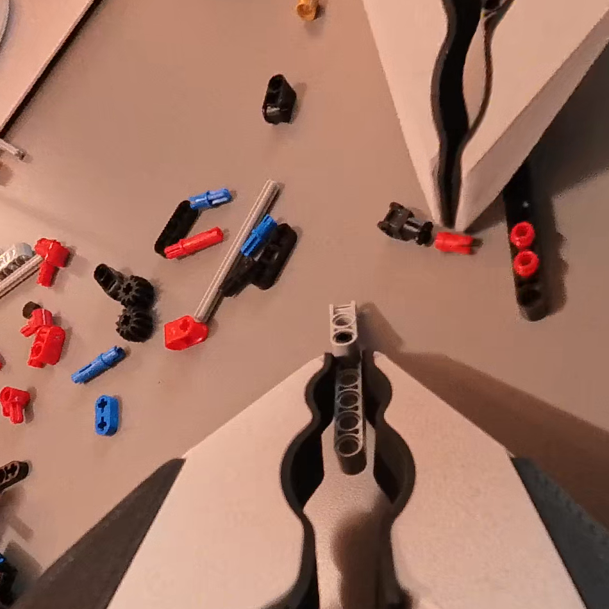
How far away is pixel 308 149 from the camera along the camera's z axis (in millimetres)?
199

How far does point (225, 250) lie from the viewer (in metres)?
0.200

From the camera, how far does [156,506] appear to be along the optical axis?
3.20 inches

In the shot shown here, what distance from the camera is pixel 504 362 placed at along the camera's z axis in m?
0.134

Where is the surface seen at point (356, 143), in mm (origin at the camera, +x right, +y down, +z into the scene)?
(19, -52, 189)

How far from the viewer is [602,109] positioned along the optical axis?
0.490 ft

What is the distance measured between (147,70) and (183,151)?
5.7cm

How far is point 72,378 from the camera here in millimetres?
209

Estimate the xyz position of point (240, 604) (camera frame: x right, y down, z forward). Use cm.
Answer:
(-0.9, 4.0, 6.3)

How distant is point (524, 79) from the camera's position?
0.117 meters

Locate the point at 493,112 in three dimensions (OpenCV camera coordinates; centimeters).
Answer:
(4.3, -4.1, 12.4)

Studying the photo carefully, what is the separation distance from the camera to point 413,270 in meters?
0.159

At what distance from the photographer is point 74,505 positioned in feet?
0.623
